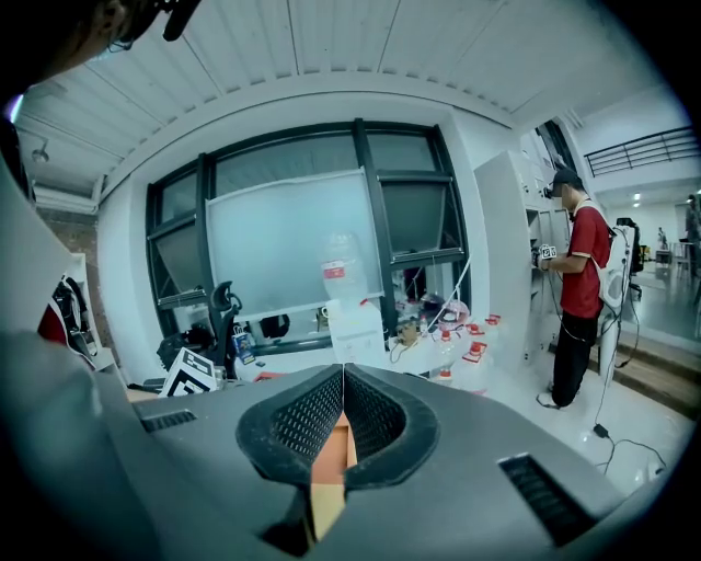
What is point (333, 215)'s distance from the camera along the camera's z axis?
1.420 meters

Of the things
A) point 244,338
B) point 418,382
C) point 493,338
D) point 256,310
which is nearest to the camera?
point 418,382

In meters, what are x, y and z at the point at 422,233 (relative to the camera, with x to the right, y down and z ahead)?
(0.794, -0.522, 1.677)

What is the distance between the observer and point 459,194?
1.393m

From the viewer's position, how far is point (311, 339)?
5.283 feet

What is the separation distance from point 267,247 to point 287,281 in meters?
0.355

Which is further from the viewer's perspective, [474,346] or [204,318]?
[204,318]

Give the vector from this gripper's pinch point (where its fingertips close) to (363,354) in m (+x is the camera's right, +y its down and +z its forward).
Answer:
(0.090, 0.376, 0.825)

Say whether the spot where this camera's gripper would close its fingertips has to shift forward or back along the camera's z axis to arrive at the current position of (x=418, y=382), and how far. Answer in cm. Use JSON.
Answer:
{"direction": "back", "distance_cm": 2.4}

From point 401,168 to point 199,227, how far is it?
2.091 metres

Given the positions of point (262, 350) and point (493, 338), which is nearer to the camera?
point (493, 338)

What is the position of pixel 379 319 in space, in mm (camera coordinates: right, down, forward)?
(172, 212, 917)

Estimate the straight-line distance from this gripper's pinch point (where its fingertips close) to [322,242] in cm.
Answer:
87.2

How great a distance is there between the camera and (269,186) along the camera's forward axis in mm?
1317

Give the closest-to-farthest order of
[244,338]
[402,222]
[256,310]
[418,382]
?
[418,382], [244,338], [256,310], [402,222]

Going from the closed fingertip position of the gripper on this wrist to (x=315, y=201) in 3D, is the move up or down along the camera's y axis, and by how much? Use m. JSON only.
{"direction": "up", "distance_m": 0.779}

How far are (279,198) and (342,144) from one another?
870 millimetres

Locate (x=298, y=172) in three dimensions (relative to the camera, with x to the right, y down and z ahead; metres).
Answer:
(-0.492, -1.066, 1.408)

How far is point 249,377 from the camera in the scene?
3.585ft

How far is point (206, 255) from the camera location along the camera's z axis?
125.2 cm

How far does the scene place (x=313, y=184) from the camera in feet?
4.474

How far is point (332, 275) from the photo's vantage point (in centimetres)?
92.0

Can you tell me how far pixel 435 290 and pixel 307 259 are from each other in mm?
1586

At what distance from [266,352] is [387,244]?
1511 mm

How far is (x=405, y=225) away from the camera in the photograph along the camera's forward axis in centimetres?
160.0

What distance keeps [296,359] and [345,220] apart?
1.307 meters

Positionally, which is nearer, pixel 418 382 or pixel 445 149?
pixel 418 382
